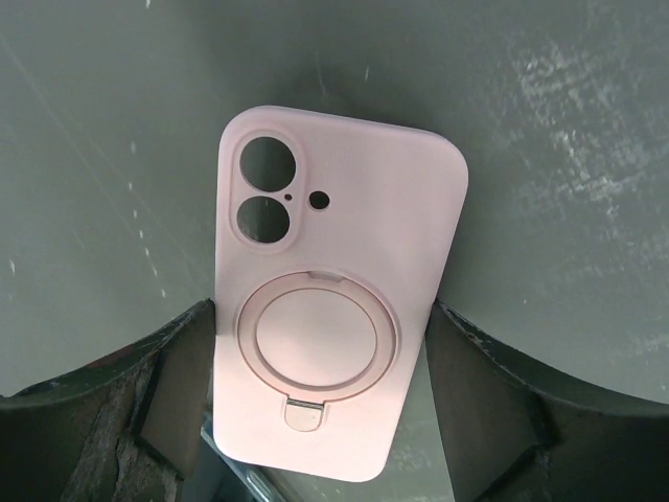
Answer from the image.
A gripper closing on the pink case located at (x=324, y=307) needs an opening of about 7.3 cm.
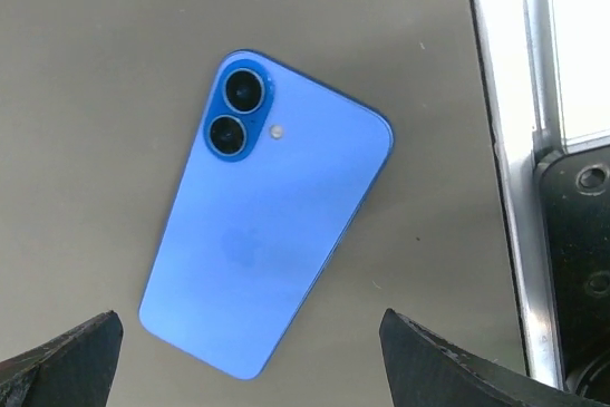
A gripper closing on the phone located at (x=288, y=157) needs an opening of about 7.0 cm.
